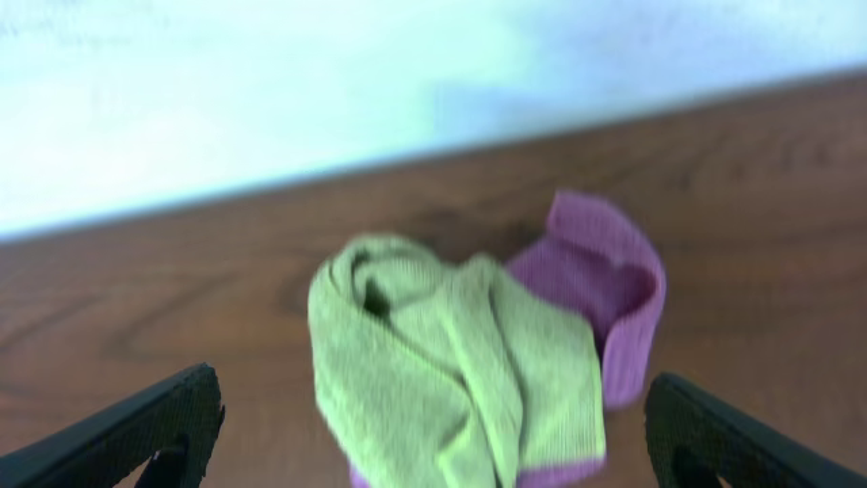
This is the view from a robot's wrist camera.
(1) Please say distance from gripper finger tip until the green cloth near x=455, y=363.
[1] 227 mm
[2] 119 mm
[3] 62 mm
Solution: 2
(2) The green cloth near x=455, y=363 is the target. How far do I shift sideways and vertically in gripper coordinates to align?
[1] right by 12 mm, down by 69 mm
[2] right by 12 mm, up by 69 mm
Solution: 1
